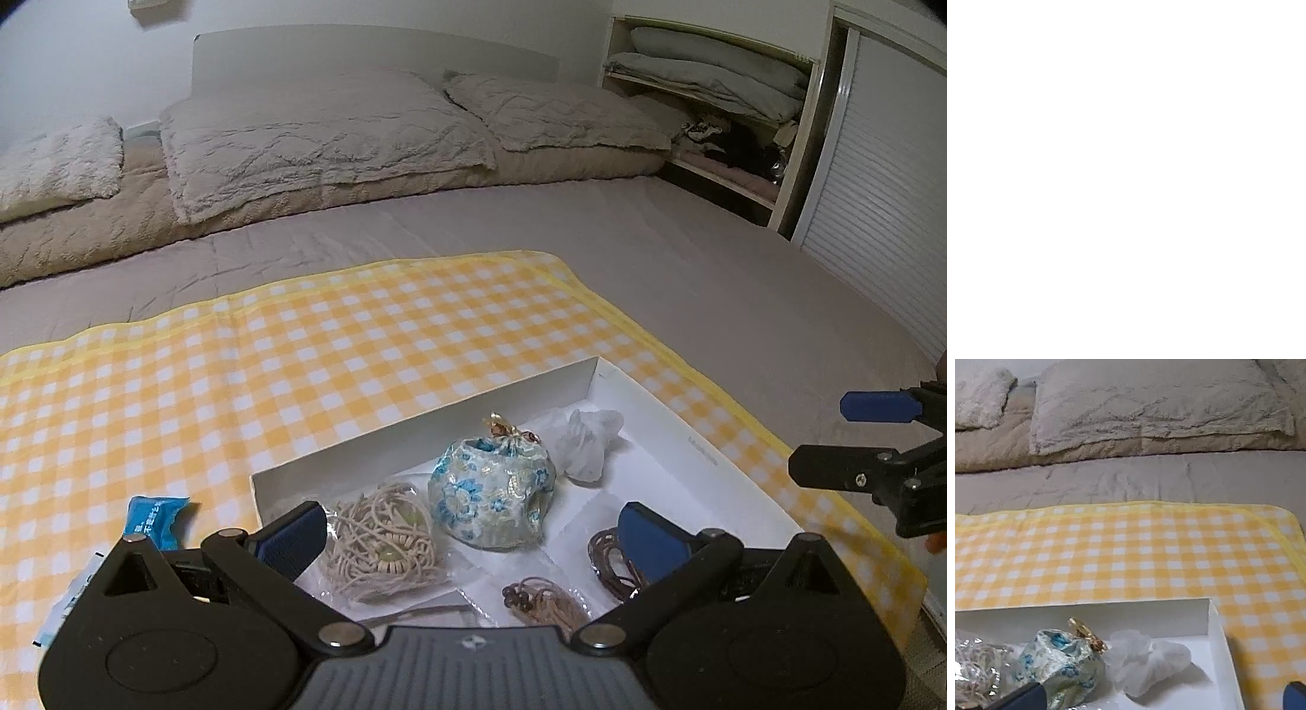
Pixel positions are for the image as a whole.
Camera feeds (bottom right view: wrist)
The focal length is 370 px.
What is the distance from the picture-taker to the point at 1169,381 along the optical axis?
969 mm

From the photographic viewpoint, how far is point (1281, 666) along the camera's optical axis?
1.090 ft

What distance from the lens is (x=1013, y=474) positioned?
899 millimetres

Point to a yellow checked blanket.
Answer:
(1086, 552)

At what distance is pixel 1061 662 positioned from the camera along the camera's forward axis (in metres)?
0.307

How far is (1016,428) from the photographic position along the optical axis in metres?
0.951

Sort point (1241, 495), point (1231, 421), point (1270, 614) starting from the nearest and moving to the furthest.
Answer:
point (1270, 614), point (1241, 495), point (1231, 421)

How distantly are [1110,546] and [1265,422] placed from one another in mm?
606

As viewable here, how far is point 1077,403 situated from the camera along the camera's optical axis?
935mm

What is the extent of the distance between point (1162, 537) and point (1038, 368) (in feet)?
3.123

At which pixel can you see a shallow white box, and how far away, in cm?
(1229, 661), 28.7 cm

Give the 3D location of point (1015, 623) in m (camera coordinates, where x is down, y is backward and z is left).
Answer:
(0.093, -0.376, 0.126)

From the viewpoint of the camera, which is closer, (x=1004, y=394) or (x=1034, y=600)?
(x=1034, y=600)

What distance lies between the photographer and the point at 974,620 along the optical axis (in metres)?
0.375

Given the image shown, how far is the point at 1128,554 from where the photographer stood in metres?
0.532

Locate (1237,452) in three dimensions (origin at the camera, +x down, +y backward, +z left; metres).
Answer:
(-0.223, -0.914, -0.272)

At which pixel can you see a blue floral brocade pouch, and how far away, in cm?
(1061, 663), 30.6 cm

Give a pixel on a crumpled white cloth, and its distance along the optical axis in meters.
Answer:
(1150, 658), 0.314 meters

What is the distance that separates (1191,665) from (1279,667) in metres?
0.092

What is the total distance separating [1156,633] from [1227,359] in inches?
37.67

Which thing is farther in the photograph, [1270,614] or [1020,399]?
[1020,399]
